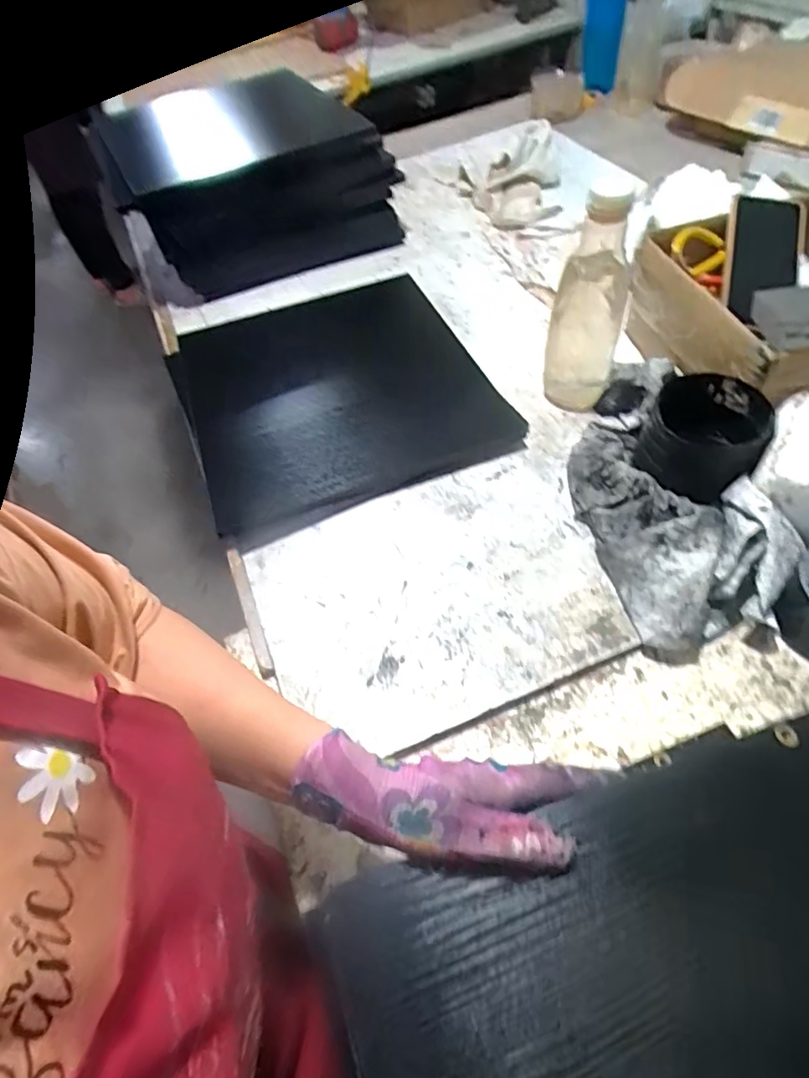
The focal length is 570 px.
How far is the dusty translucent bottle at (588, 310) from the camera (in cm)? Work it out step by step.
Edge pixels: (622, 180), (564, 410)
True size ≈ 24.7 cm
Size in the image = sqrt((622 - 564)^2 + (410 - 180)^2) = 237 px
Depth = focal length * true size / size in the image = 570 * 24.7 / 237 = 59.4 cm
